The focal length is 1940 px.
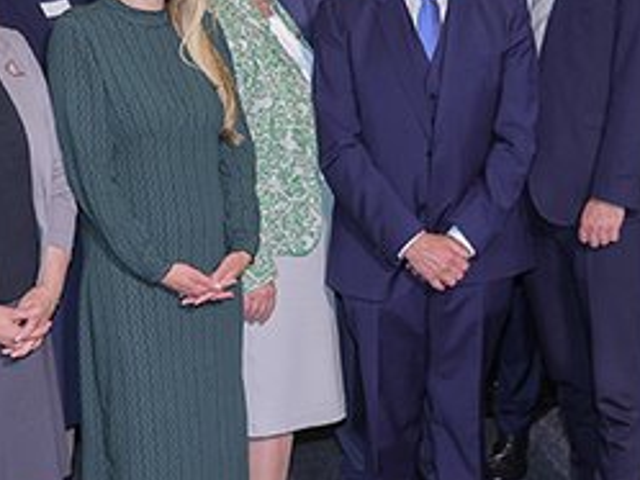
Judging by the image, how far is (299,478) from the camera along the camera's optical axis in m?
5.06

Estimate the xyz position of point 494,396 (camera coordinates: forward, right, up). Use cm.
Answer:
(509, 46, -41)

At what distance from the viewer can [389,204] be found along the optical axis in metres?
3.78

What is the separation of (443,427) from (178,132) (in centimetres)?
89

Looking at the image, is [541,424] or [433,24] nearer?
[433,24]

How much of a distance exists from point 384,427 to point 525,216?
20.4 inches

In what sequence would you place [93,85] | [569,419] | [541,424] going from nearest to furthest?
[93,85] < [569,419] < [541,424]

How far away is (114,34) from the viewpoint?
11.6ft

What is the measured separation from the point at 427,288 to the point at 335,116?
396 mm

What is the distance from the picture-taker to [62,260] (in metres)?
3.53

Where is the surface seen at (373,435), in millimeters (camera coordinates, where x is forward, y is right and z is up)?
(3989, 111, -400)

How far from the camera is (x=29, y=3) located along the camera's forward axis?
3.95 metres

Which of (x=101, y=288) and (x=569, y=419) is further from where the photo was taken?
(x=569, y=419)

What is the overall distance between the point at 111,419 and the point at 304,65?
856mm

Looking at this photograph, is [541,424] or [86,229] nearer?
[86,229]

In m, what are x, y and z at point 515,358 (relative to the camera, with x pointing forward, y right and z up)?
(4.96, 0.50, -0.30)

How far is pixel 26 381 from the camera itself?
3504 millimetres

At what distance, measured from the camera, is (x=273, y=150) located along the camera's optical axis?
152 inches

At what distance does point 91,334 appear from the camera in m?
3.58

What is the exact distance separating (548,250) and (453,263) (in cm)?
28

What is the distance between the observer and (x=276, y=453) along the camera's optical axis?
162 inches

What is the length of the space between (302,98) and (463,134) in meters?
0.34

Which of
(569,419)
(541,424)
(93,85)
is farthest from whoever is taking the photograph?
(541,424)
